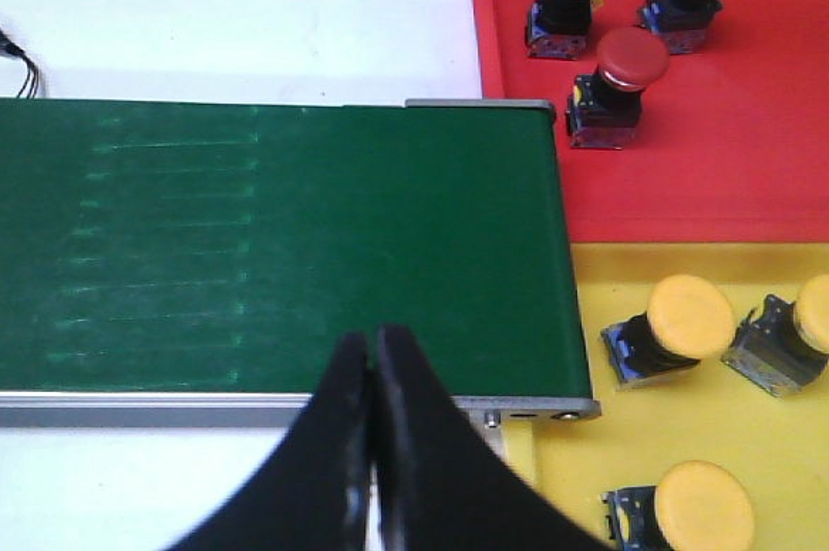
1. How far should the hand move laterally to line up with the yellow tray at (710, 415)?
169 millimetres to the right.
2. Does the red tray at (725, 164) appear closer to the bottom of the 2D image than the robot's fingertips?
No.
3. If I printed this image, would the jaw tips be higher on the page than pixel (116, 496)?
Yes.
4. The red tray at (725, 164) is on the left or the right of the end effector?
Right.
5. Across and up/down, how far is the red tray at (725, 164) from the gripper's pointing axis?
212 millimetres to the right / 63 millimetres down.
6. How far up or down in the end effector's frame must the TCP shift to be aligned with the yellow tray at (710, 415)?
161 millimetres down.
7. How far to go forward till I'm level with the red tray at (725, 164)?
314 millimetres.
